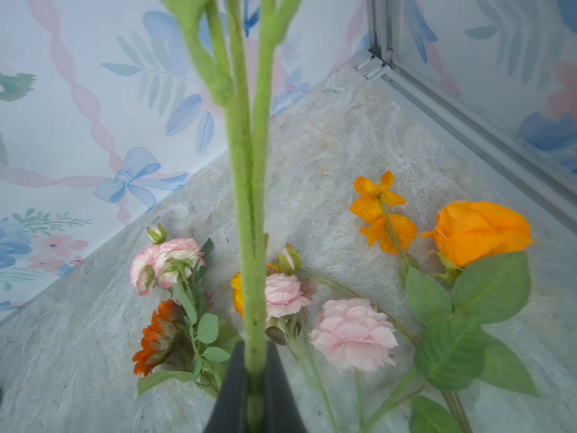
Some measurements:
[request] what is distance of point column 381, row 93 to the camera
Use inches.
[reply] 15.1 inches
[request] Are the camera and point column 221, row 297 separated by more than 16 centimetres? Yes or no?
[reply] yes
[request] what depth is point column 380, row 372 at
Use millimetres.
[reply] 254 millimetres
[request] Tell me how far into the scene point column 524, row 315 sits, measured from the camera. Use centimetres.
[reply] 24.2 centimetres
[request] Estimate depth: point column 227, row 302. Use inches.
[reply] 13.3 inches
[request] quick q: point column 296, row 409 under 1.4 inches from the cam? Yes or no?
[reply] no
